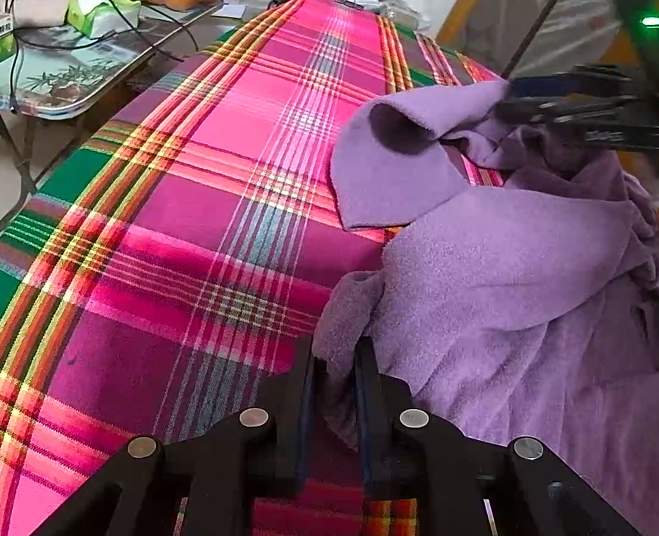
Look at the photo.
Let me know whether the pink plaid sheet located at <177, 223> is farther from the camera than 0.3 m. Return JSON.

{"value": false}

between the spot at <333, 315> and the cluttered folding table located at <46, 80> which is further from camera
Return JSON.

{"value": "cluttered folding table located at <46, 80>"}

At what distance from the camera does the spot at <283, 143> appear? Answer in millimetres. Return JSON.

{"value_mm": 200}

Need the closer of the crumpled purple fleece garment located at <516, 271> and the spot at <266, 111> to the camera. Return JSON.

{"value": "crumpled purple fleece garment located at <516, 271>"}

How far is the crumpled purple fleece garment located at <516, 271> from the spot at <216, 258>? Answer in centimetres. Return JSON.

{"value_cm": 13.2}

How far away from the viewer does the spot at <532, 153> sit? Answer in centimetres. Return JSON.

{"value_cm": 24.5}

